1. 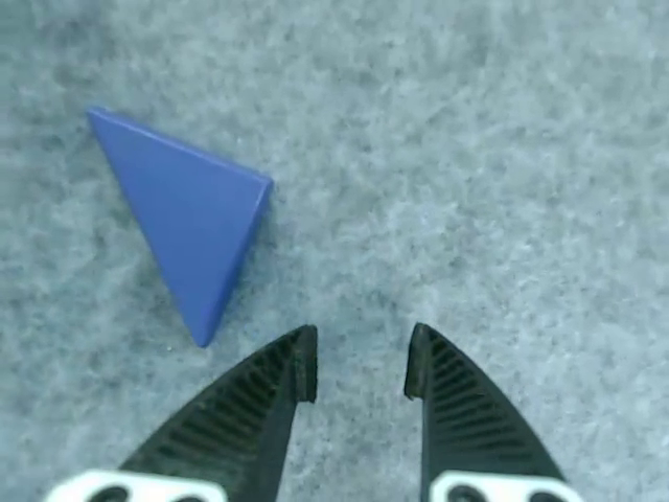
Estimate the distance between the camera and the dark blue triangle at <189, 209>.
about 11.3 cm
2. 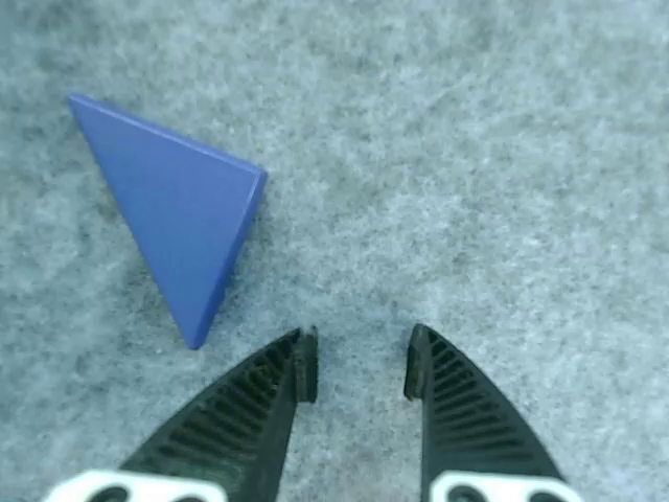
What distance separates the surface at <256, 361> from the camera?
about 10.3 cm
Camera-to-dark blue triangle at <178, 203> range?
about 10.6 cm
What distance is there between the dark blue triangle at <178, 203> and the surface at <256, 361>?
about 3.9 cm
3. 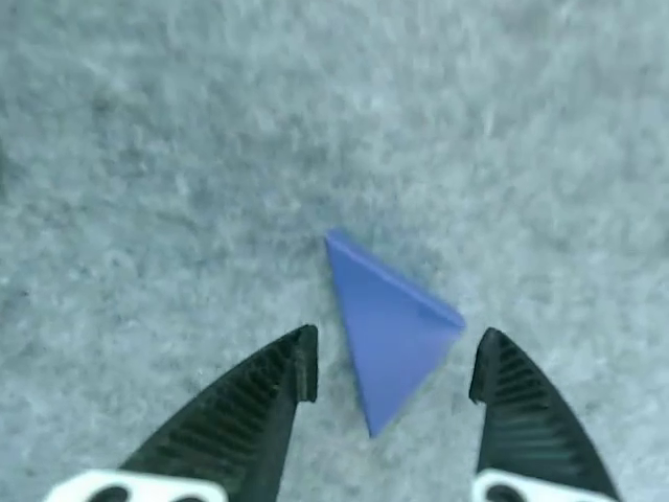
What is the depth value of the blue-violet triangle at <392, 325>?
about 13.1 cm
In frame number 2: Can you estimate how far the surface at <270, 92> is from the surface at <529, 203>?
about 6.9 cm
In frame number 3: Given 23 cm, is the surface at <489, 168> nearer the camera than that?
yes
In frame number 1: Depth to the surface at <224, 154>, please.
about 12.1 cm
